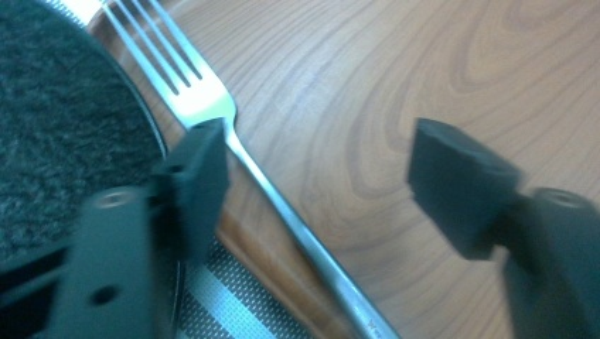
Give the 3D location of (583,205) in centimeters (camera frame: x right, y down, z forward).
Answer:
(6.4, 0.8, 6.9)

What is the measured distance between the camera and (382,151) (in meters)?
0.136

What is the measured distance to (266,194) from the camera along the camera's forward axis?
0.126 m

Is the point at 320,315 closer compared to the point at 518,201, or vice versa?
the point at 518,201

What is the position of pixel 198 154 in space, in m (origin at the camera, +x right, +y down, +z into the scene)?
(-0.028, -0.004, 0.085)

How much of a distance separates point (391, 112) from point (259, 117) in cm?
5.9

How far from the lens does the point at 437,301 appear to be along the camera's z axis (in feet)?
0.426

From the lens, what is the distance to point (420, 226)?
134mm

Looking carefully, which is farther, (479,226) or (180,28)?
(180,28)

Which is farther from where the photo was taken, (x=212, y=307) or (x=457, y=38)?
(x=457, y=38)

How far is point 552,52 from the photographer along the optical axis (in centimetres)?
15.7

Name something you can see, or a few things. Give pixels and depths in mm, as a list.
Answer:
- dark round plate (57, 120): 109 mm
- silver fork (297, 233): 125 mm
- wooden tray (395, 69): 143 mm

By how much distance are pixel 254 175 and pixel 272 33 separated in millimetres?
65

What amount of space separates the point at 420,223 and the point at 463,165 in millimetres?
59

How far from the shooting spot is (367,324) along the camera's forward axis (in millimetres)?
122

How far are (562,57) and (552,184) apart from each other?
0.068 metres

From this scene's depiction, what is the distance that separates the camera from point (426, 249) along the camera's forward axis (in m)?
0.132

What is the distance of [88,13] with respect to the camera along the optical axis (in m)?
0.117
